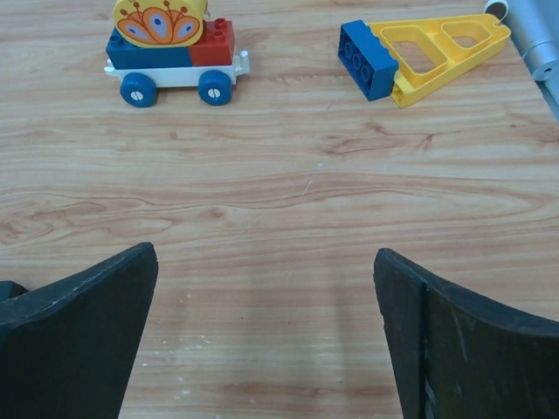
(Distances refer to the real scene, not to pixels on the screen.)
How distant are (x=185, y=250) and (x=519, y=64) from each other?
32.3 centimetres

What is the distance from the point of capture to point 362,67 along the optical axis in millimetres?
304

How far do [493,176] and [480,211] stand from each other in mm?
33

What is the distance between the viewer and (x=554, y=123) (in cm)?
28.9

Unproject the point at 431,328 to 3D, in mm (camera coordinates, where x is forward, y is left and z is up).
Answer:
(92, -38, -29)

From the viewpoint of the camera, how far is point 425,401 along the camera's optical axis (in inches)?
3.82

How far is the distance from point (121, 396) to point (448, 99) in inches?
12.06

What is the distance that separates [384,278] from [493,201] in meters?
0.168

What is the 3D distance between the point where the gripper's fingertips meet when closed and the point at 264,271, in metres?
0.089

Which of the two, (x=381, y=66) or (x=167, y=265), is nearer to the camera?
(x=167, y=265)

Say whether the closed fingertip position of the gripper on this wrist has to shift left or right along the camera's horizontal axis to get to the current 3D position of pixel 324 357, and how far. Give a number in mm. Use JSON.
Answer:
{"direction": "right", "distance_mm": 31}

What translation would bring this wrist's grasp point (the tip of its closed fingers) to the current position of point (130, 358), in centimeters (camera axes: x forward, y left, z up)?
(-2.6, 4.3, -3.2)

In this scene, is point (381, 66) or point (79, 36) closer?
point (381, 66)

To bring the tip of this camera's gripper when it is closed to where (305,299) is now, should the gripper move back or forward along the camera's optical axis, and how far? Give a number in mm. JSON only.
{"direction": "forward", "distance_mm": 76}

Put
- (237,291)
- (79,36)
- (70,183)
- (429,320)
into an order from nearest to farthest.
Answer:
(429,320)
(237,291)
(70,183)
(79,36)

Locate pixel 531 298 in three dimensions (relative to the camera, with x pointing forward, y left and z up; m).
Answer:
(0.220, -0.149, -0.052)

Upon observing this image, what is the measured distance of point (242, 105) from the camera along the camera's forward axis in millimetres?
312

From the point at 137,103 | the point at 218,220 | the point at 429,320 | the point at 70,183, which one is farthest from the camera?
the point at 137,103

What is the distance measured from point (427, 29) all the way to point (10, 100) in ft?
1.227

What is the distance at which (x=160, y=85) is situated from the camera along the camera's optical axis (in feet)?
1.021

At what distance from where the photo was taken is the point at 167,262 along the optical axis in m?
0.241

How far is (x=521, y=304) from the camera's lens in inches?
8.60

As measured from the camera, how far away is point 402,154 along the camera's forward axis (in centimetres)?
27.9

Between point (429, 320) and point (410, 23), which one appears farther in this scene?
point (410, 23)

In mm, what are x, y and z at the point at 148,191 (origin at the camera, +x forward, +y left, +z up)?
(271, 95, 13)

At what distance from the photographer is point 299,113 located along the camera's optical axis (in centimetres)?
30.5

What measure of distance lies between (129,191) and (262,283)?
0.397 feet
